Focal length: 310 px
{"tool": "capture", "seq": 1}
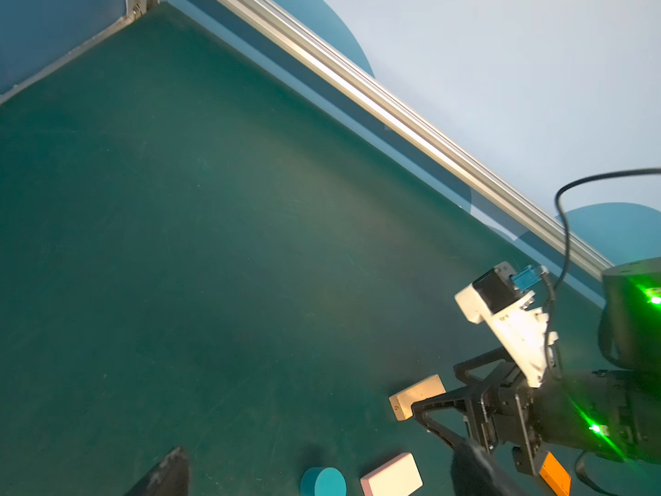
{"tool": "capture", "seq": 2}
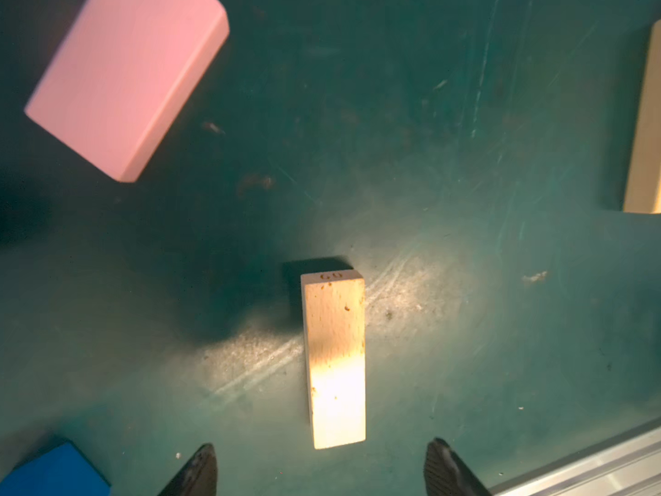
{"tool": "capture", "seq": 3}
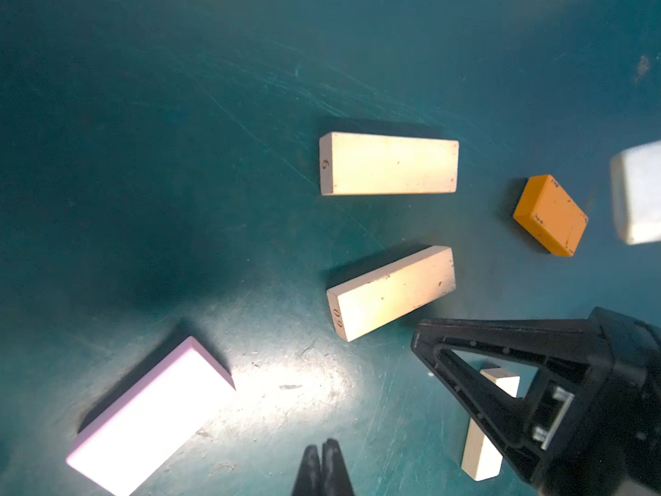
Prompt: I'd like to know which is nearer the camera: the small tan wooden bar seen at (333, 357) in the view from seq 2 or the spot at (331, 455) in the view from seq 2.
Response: the small tan wooden bar seen at (333, 357) in the view from seq 2

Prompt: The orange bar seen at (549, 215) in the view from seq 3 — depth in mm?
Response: about 208 mm

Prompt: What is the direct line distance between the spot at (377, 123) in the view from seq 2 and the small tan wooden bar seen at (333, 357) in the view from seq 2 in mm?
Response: about 89 mm

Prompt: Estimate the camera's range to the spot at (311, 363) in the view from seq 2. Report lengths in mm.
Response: about 121 mm

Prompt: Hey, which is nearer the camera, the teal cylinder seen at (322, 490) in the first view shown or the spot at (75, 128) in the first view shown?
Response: the teal cylinder seen at (322, 490) in the first view shown

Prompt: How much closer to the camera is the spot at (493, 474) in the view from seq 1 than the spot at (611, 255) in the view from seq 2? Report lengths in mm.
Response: 89 mm

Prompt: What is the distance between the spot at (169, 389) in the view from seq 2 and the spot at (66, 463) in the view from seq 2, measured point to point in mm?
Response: about 47 mm

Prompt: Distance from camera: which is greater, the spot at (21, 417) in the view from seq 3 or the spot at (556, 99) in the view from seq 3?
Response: the spot at (556, 99) in the view from seq 3

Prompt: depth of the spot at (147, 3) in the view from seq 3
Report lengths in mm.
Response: about 120 mm

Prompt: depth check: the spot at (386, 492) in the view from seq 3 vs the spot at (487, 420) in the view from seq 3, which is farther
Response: the spot at (386, 492) in the view from seq 3

